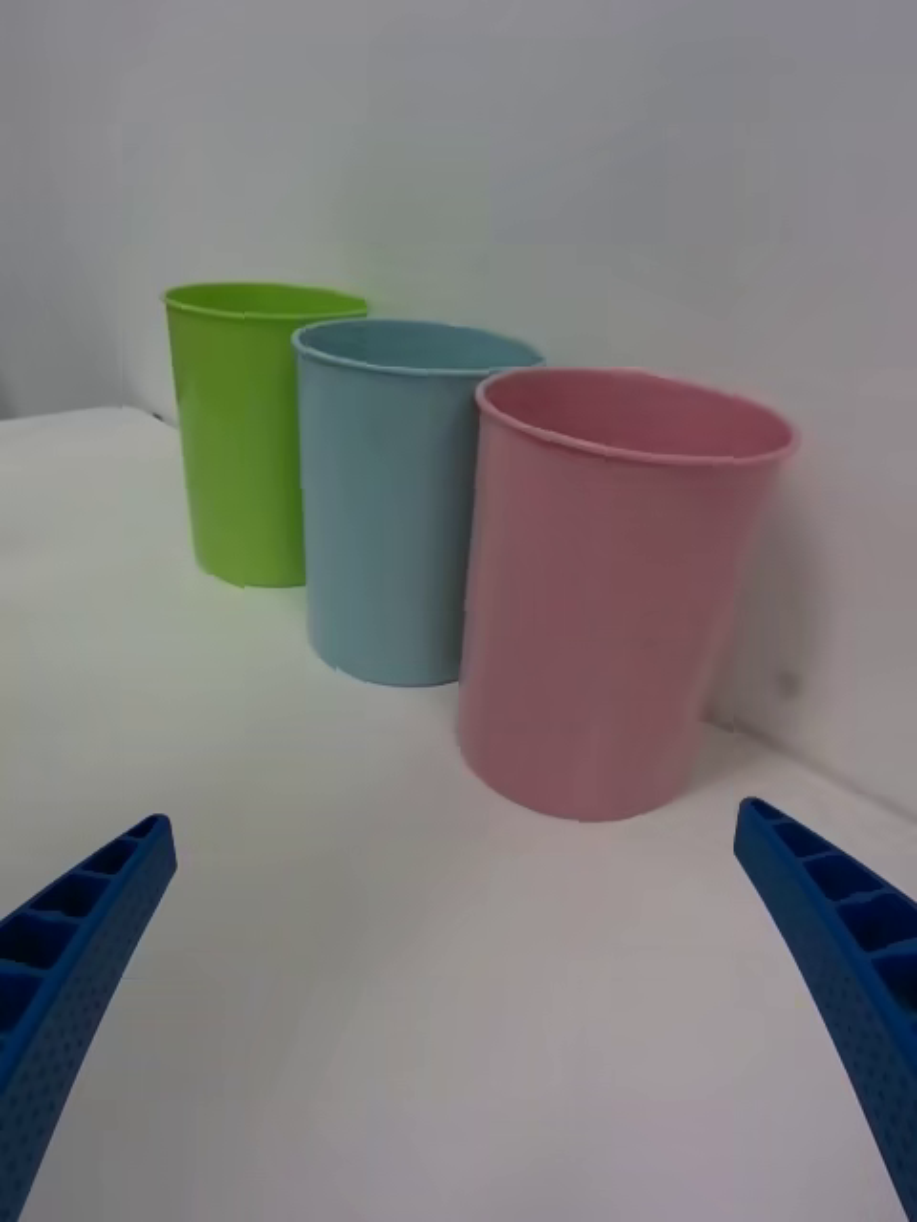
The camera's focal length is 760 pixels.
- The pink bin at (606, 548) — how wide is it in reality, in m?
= 0.140
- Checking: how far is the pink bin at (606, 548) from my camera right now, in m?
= 0.348
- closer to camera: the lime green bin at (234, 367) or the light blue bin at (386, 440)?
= light blue bin
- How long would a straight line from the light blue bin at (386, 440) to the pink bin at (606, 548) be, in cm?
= 16.1
